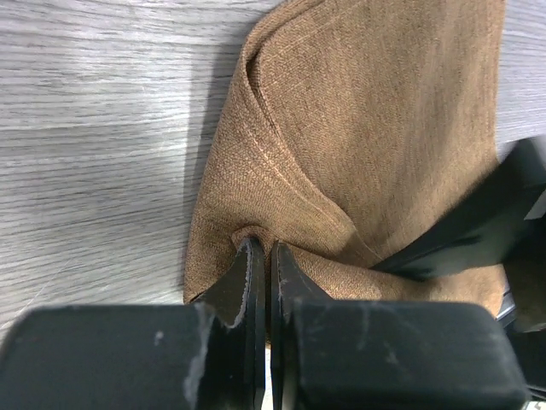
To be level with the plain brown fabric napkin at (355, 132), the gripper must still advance 4.9 cm.
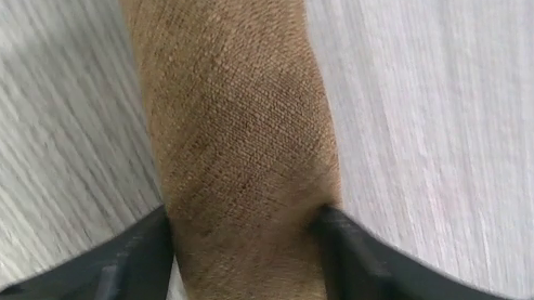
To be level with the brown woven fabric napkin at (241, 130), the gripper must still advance 0.5 cm.
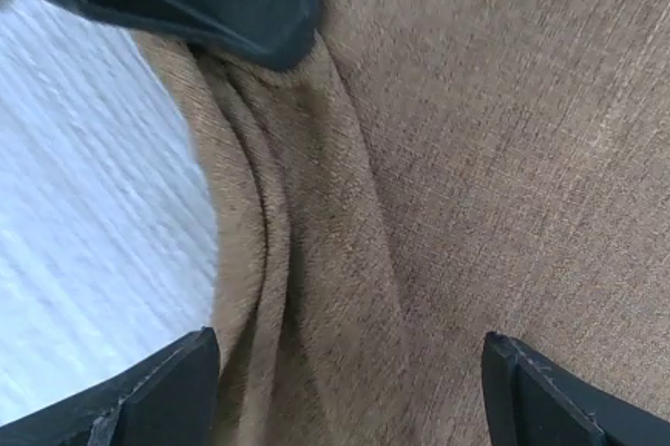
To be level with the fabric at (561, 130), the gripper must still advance 7.1 cm.
